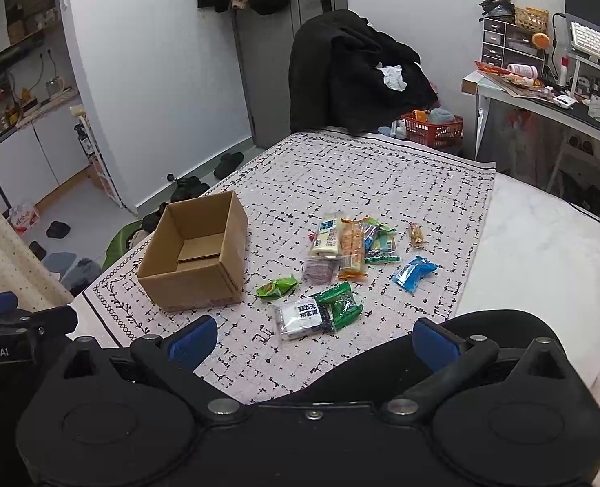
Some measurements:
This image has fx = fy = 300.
Given the dark green pouch @ [340, 305] and the cream bar @ [328, 238], the farther one from the lens is the cream bar.
Between the orange-filled pack @ [352, 244] and point [242, 20], the one closer to the camera is the orange-filled pack @ [352, 244].
In this photo, of point [392, 21] and the small tan sweet @ [416, 236], the one closer to the camera is the small tan sweet @ [416, 236].
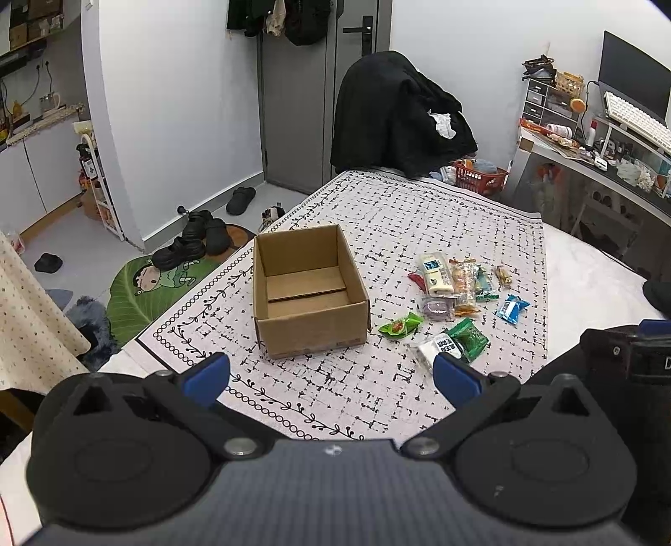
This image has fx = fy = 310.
Given point [308, 14] and the small green packet @ [400, 325], the farther one from the lens is point [308, 14].
Between point [235, 382] and the white mattress @ [587, 273], the one closer to the camera is point [235, 382].
In this photo, of point [116, 275] and point [246, 91], the one closer to the camera is point [116, 275].
